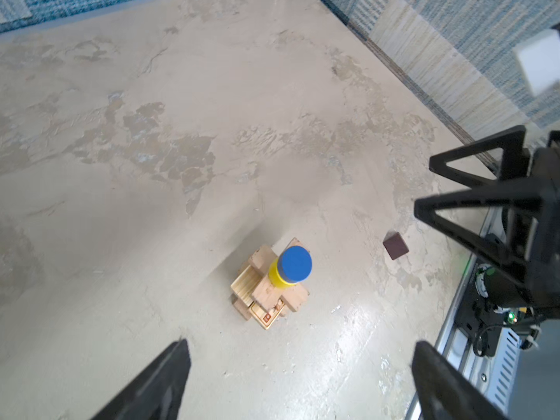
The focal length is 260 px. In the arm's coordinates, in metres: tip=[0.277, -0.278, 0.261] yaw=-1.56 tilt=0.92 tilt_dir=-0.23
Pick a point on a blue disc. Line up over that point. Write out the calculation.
Blue disc: pixel (295, 263)
Where the gripper would land: (237, 313)
Error right in the picture: about 0.039 m
Error up in the picture: about 0.042 m
Picture right, in the arm's axes = (cos(yaw), sin(yaw)) = (cos(-1.56), sin(-1.56)) = (0.011, -1.000)
Picture up, in the arm's axes = (-sin(yaw), cos(yaw)) = (1.000, 0.011)
Move = error right * picture right + error up * picture up = 0.039 * (0.011, -1.000) + 0.042 * (1.000, 0.011) = (0.042, -0.039) m
Goal = tip + move = (0.277, -0.278) + (0.042, -0.039) = (0.319, -0.317) m
Length of the move = sqrt(0.042^2 + (-0.039)^2) = 0.057 m
Lined up to begin with (within 0.02 m)? 0.057 >= 0.02, so no
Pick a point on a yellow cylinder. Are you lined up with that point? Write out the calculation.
Yellow cylinder: pixel (277, 279)
Where the gripper would land: (237, 313)
Error right in the picture: about 0.028 m
Error up in the picture: about 0.030 m
Picture right, in the arm's axes = (cos(yaw), sin(yaw)) = (cos(-1.56), sin(-1.56)) = (0.011, -1.000)
Picture up, in the arm's axes = (-sin(yaw), cos(yaw)) = (1.000, 0.011)
Move = error right * picture right + error up * picture up = 0.028 * (0.011, -1.000) + 0.030 * (1.000, 0.011) = (0.030, -0.028) m
Goal = tip + move = (0.277, -0.278) + (0.030, -0.028) = (0.307, -0.306) m
Length of the move = sqrt(0.030^2 + (-0.028)^2) = 0.041 m
Lined up (within 0.02 m)? 0.041 >= 0.02, so no
